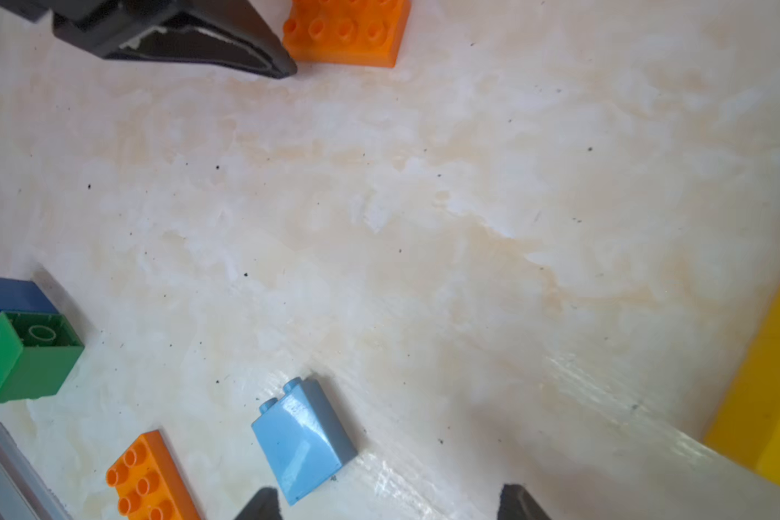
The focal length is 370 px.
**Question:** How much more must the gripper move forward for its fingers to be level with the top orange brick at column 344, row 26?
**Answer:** 15.8 centimeters

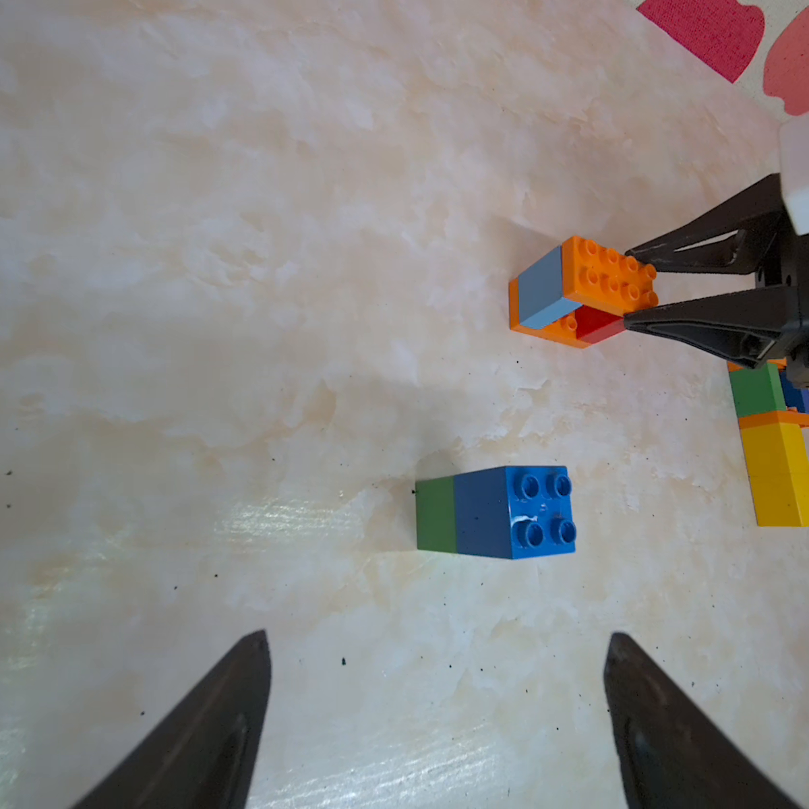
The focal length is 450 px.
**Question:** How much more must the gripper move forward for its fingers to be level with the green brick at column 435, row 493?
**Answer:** 11.1 centimeters

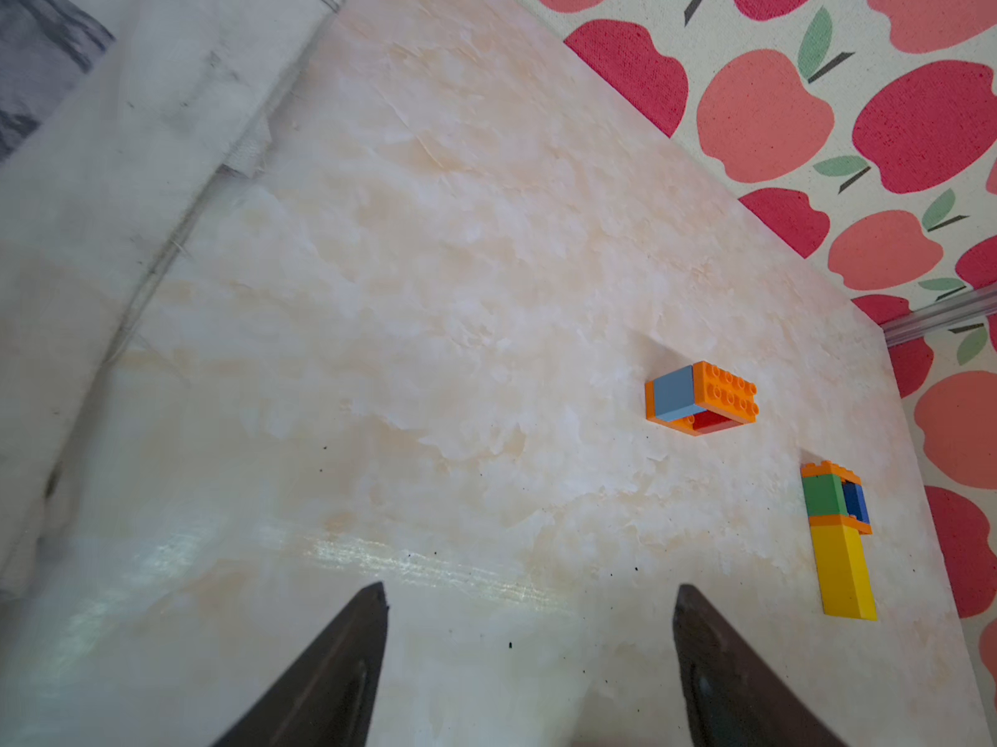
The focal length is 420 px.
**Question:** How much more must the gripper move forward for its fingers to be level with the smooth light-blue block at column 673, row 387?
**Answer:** 23.1 centimeters

